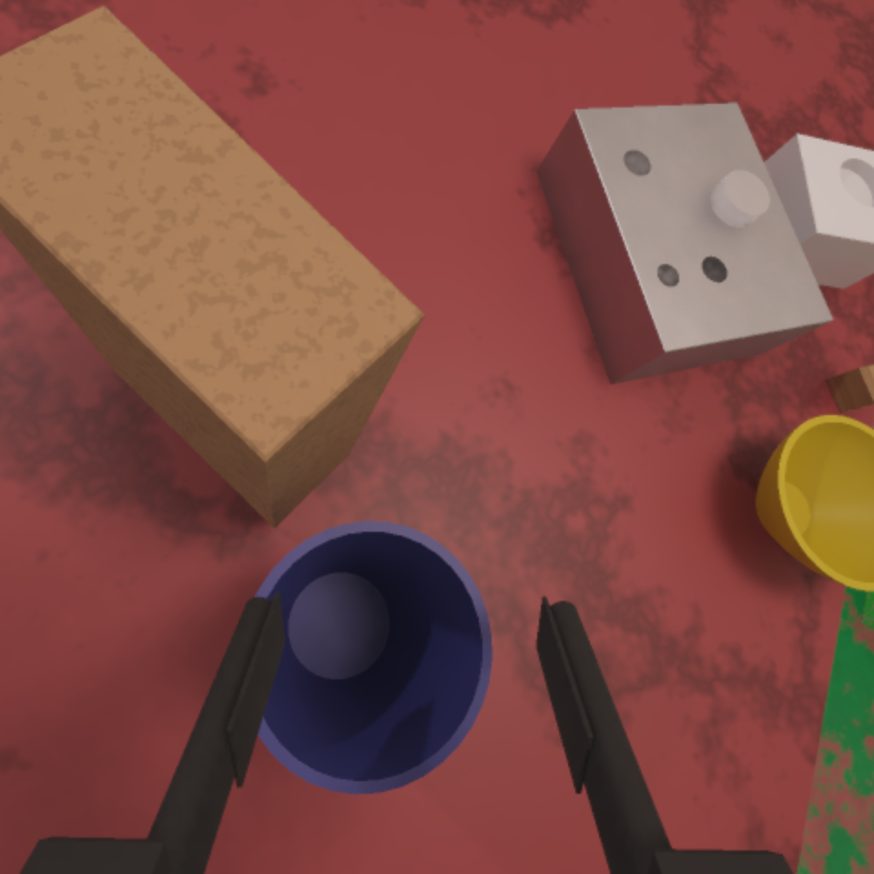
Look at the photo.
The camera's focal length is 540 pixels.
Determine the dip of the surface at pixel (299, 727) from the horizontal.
about 83°
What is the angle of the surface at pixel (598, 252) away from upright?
about 0°
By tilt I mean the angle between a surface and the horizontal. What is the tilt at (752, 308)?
about 0°
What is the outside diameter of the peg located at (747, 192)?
about 3 cm
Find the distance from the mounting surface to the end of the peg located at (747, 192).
about 1 cm
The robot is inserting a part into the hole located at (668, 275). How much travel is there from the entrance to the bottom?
about 1 cm
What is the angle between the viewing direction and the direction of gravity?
about 22°
